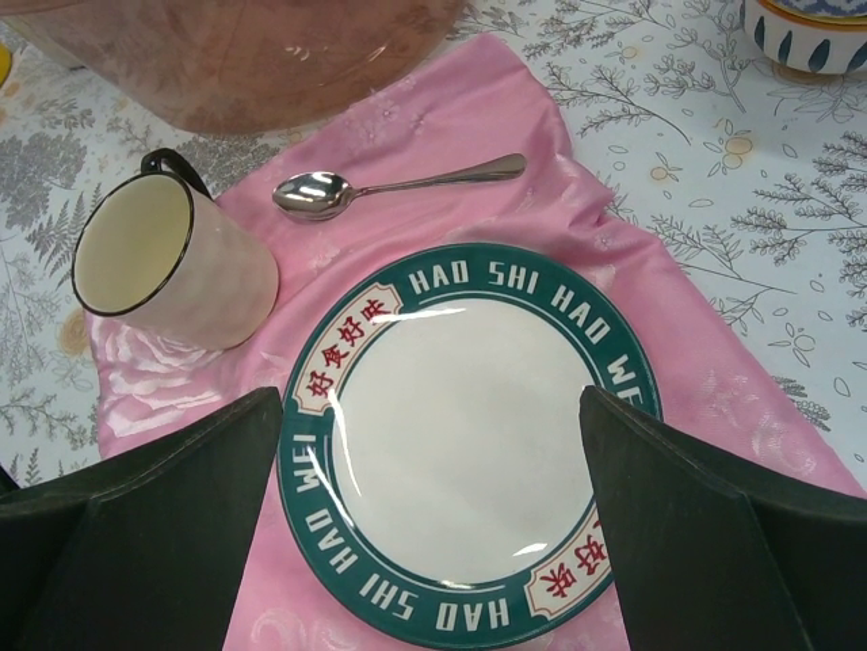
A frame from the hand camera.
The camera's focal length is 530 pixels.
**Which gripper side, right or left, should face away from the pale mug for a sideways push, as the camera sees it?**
right

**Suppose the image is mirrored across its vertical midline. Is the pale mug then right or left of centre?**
right

